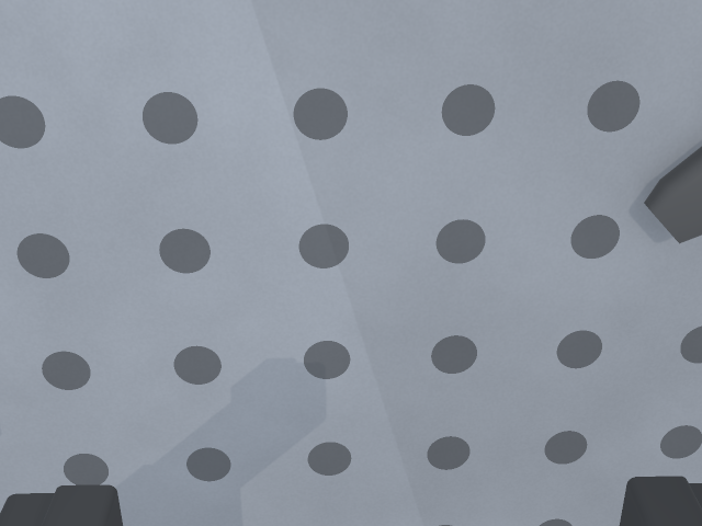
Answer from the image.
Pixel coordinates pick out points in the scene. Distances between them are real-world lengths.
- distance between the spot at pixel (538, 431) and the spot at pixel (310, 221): 8.7 cm
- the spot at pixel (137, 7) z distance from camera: 17.7 cm
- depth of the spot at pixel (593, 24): 18.4 cm
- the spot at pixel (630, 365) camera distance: 22.7 cm
